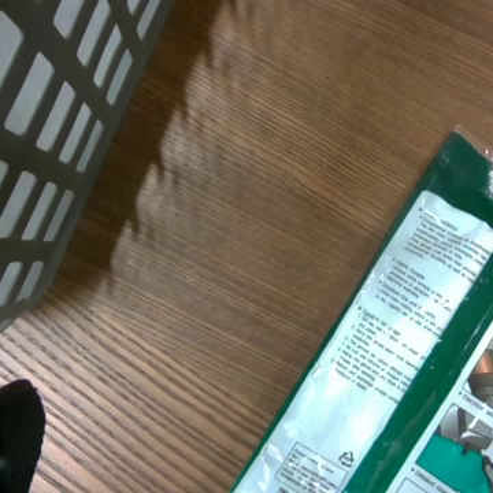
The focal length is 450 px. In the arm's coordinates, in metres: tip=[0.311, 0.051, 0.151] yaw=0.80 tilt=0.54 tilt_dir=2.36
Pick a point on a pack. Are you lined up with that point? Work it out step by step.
Pack: pixel (490, 299)
Spot straight below the gripper: (272, 330)
Gap right in the picture ~ 0.121 m
Gap up in the picture ~ 0.019 m
Picture right, in the arm's axes = (cos(yaw), sin(yaw)) = (cos(0.80), sin(0.80)) = (0.697, 0.717)
Picture up, in the arm's axes = (-sin(yaw), cos(yaw)) = (-0.717, 0.697)
Move = gap right * picture right + gap up * picture up = 0.121 * (0.697, 0.717) + 0.019 * (-0.717, 0.697) = (0.071, 0.100) m
Goal = tip + move = (0.311, 0.051) + (0.071, 0.100) = (0.382, 0.151) m
Length of the move = sqrt(0.071**2 + 0.100**2) = 0.123 m
Lined up (within 0.02 m)? 0.123 >= 0.02, so no
